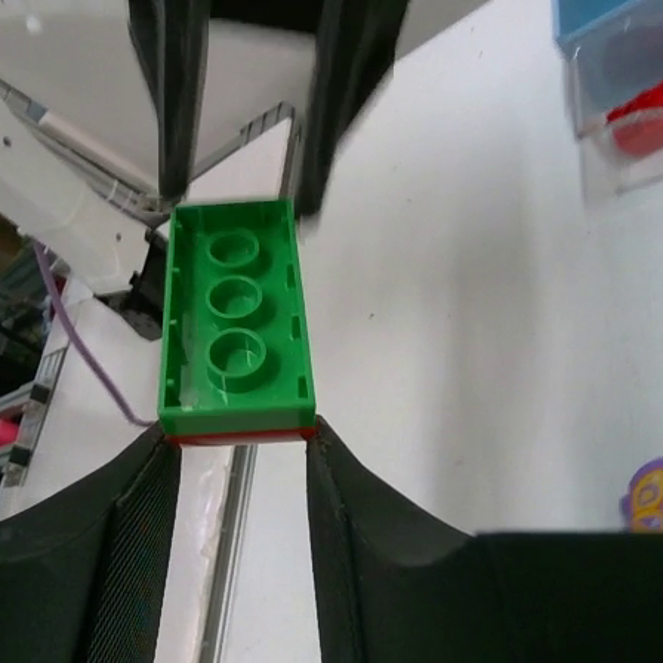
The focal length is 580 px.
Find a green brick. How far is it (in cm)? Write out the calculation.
Location: (234, 355)
Edges: (164, 322), (303, 313)
Apparent size = √((303 - 164)² + (322 - 313)²) = 139 px
Actual size ≈ 3.2 cm
Distance = focal length · actual size / apparent size = 580 · 3.2 / 139 = 13.4 cm
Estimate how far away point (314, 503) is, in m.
0.115
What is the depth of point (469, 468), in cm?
37.7
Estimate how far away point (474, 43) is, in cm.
54.2
